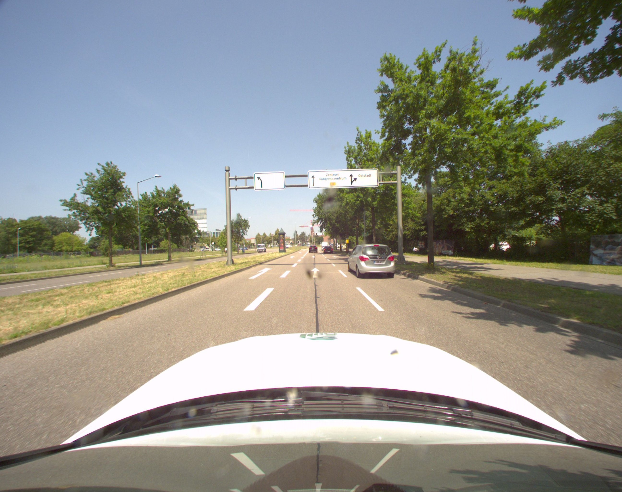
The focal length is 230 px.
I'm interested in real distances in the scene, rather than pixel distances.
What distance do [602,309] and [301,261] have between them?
19173mm

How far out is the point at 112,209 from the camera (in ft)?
70.7

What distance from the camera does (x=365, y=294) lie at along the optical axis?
7170mm

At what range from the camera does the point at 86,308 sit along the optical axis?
16.5 feet

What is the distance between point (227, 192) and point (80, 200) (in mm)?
15417

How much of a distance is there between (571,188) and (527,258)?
5.17 meters

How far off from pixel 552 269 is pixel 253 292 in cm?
1226

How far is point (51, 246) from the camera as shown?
74.5 m

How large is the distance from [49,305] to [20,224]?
104 m

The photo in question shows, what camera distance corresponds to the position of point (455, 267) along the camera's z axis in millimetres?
12908

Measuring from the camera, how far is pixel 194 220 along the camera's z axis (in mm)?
33896

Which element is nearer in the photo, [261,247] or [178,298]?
[178,298]

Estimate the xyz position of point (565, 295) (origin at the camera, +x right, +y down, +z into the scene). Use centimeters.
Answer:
(637, 129, 592)

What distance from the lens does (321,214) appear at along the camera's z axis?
3951cm

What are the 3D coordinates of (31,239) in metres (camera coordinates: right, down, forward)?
(-85.12, -1.61, 69.65)

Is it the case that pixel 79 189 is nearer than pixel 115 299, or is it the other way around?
pixel 115 299

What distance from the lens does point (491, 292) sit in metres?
6.55

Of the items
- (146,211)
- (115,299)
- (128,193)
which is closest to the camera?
(115,299)

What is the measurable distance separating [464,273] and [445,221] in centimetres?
1334

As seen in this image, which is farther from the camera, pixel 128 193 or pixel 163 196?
pixel 163 196

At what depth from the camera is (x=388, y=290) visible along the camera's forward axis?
7765 mm

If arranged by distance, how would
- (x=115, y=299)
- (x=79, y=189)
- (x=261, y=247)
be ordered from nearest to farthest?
(x=115, y=299) → (x=79, y=189) → (x=261, y=247)

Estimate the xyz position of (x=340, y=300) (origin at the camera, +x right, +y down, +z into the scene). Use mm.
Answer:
(705, 1536, 6498)
